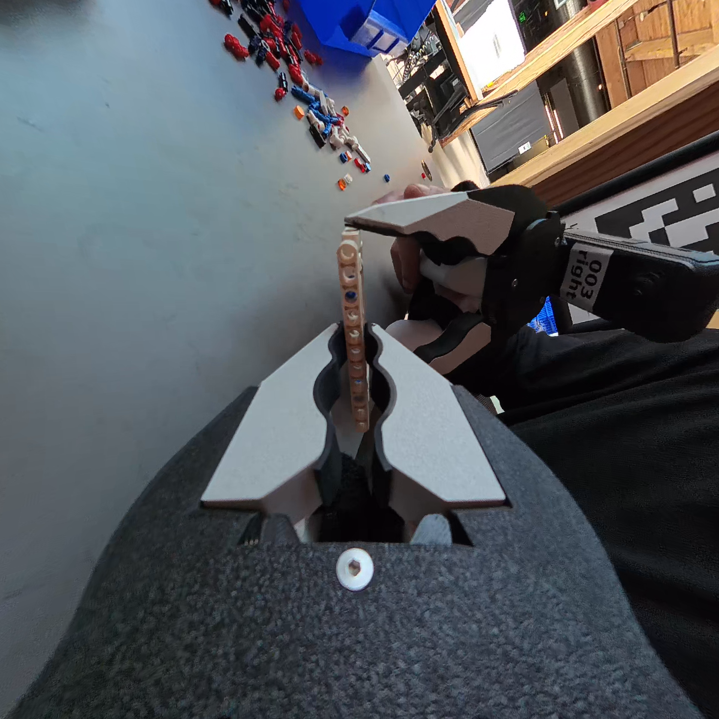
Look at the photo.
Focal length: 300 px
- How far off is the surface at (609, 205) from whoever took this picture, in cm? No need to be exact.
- ~51cm
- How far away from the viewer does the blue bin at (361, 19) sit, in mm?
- ~282mm
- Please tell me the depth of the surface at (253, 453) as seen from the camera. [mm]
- ~74mm
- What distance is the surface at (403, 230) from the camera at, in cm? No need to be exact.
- ~14cm
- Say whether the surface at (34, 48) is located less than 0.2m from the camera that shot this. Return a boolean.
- true
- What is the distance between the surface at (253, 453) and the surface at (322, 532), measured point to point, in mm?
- ~93mm
